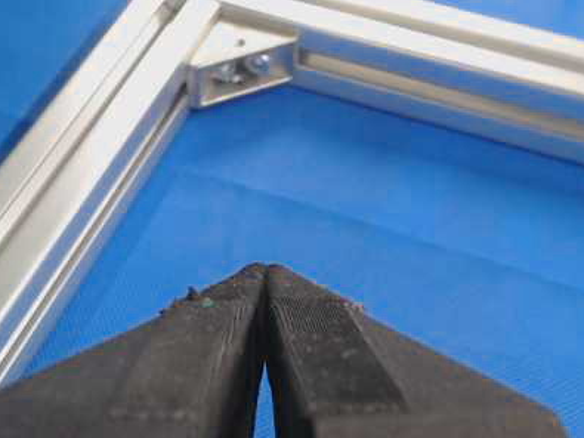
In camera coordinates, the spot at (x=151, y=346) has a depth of 9.8 centimeters.
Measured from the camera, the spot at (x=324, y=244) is 28.6 centimeters away.
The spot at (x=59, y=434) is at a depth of 7.3 centimeters.
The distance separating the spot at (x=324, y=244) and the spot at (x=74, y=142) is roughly 8.3 centimeters.
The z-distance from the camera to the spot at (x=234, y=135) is 31.8 centimeters.
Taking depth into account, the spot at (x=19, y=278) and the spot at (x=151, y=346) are 16.0 centimeters apart.
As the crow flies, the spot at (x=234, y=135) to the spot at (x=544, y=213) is 10.4 centimeters.
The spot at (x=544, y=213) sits 29.9 centimeters from the camera.
